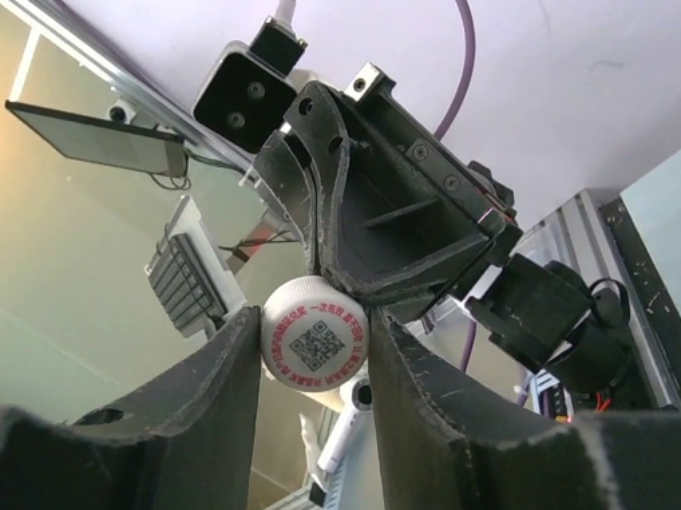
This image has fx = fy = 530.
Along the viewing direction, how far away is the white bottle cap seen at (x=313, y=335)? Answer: 133 millimeters
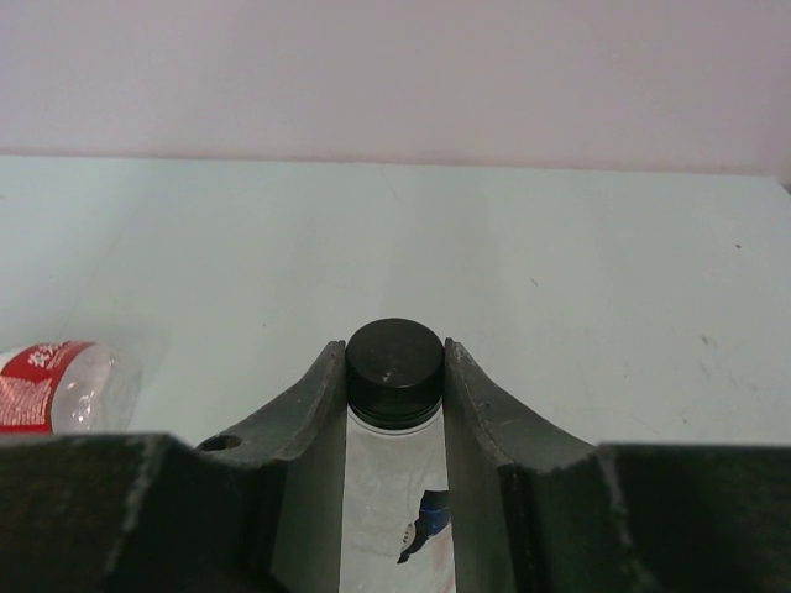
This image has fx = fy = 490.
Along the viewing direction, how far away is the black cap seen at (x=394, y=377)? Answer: 130 millimeters
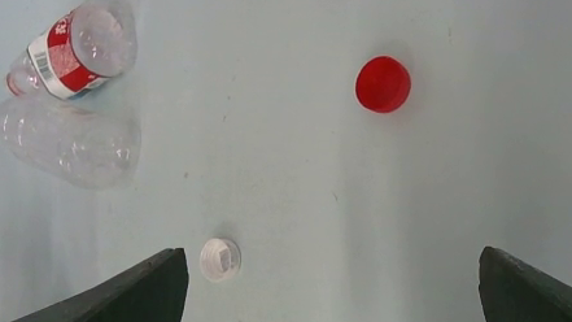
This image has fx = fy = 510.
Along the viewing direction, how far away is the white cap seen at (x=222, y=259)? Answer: 369 millimeters
